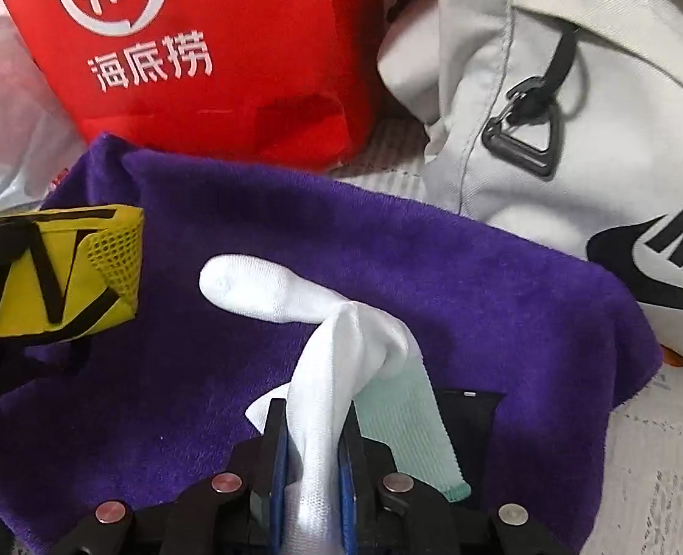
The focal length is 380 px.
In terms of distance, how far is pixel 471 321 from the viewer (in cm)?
16.2

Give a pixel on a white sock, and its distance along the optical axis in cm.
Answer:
(315, 388), 10.0 cm

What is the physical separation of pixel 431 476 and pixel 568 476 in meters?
0.055

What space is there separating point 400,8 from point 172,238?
0.617 feet

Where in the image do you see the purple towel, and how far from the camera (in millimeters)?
(425,279), 171 millimeters

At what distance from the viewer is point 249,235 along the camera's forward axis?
0.196 meters

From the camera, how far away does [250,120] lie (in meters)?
0.194

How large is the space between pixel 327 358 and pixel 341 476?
0.113 ft

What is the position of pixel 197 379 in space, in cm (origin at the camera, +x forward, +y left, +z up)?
(15.6, 6.5, -4.6)

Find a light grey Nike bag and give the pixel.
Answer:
[638,132]

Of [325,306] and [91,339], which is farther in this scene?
[91,339]

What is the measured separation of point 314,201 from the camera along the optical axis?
0.577ft

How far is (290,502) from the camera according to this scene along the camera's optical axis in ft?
0.254

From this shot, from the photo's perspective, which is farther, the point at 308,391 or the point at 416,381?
the point at 416,381

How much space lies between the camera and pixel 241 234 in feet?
0.646

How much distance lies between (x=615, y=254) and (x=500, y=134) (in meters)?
0.070

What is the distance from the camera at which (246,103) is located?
184 mm

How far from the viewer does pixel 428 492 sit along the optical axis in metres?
0.069

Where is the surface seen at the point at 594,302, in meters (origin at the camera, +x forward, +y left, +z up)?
(0.134, -0.109, -0.008)

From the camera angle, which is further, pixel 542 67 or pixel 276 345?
pixel 276 345
